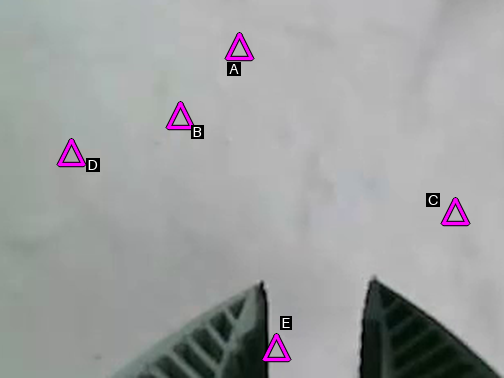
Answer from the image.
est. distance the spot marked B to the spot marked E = 0.064 metres
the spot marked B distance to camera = 0.194 metres
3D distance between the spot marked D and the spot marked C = 0.101 metres
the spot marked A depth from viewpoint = 0.194 metres
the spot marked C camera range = 0.175 metres
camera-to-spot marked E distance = 0.180 metres
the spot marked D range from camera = 0.200 metres
